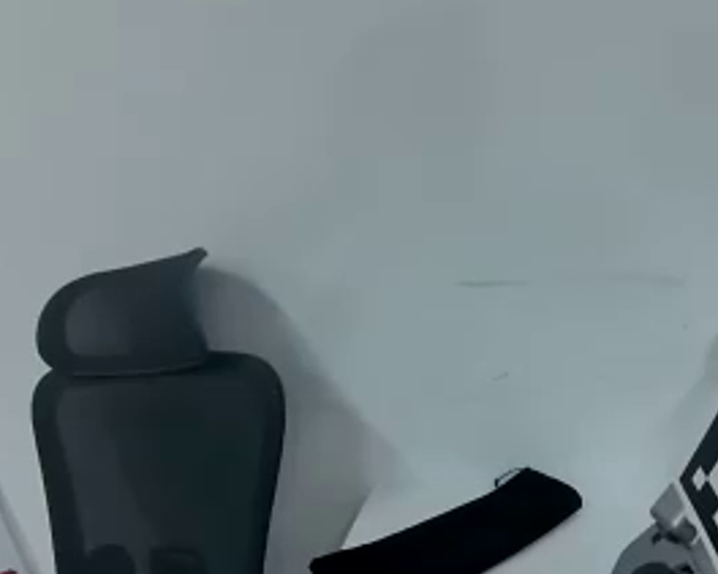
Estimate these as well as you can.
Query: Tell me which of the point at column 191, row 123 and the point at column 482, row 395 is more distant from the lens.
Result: point at column 191, row 123
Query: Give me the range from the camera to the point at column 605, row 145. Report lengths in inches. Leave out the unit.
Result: 19.6
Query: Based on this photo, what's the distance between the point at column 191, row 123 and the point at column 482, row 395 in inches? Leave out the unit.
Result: 24.2
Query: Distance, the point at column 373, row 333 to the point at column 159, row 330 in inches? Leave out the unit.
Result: 12.1
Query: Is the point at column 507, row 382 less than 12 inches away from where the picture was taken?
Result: No.
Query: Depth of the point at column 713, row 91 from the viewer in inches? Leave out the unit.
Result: 17.7
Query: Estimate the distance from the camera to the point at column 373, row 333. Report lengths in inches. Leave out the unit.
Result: 23.7
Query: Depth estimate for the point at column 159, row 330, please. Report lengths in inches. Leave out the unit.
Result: 23.3
